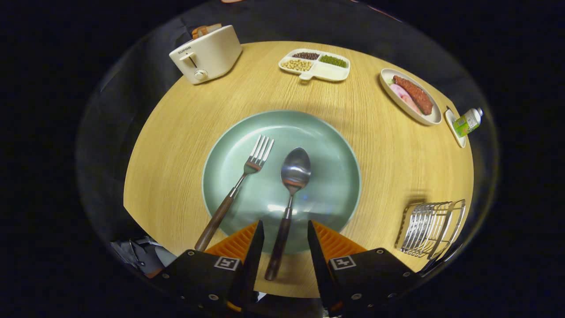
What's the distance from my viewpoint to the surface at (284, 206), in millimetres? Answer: Approximately 188 millimetres
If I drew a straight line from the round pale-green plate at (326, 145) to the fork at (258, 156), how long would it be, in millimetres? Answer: Approximately 99 millimetres
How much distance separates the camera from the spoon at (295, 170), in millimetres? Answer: Approximately 169 millimetres
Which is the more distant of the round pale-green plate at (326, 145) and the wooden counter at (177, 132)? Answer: The wooden counter
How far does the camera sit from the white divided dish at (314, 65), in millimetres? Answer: Approximately 250 millimetres
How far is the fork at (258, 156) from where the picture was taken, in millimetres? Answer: Approximately 206 millimetres
